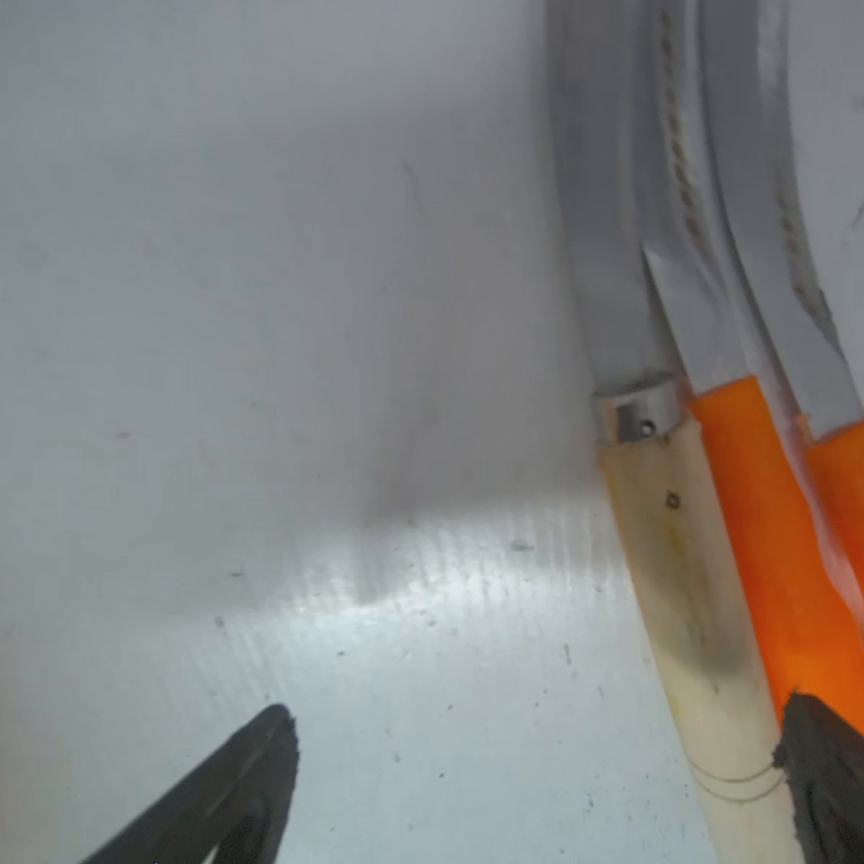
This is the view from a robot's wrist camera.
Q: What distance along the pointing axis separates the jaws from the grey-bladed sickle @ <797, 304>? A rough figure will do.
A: 4 cm more.
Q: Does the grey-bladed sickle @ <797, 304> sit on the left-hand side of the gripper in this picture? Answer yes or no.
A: No.
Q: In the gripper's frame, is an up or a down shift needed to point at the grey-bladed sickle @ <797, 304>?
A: Go up.
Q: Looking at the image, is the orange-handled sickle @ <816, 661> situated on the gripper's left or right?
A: It's right for the orange-handled sickle @ <816, 661>.
